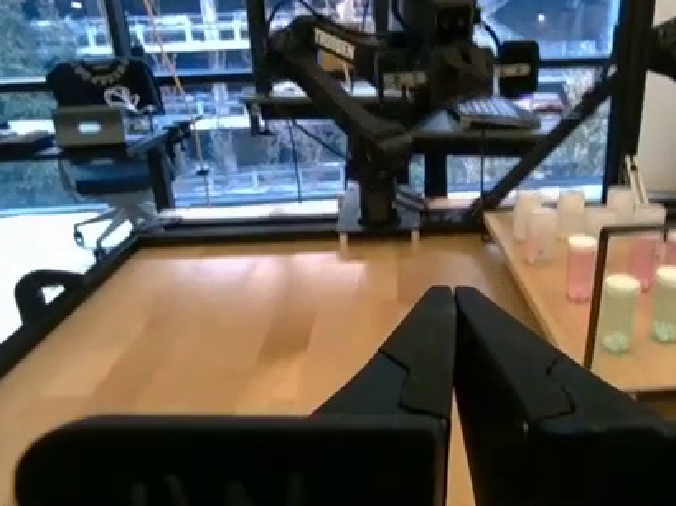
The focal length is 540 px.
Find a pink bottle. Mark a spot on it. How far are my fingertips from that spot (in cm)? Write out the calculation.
Where the fingertips would meet: at (454, 314), depth: about 11.0 cm
Pink bottle: at (582, 243), depth: about 50.9 cm
Ahead = object depth - fingertip depth = 50.9 - 11.0 = 39.9 cm
Right of the fingertips: about 15.9 cm
Down from the fingertips: about 0.2 cm
Distance = sqrt(ahead^2 + right^2 + down^2) = sqrt(39.9^2 + 15.9^2 + 0.2^2) = 43.0 cm
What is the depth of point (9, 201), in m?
3.41
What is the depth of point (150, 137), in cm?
214.2
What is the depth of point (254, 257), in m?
0.76
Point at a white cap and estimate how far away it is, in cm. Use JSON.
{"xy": [673, 276], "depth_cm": 44.0}
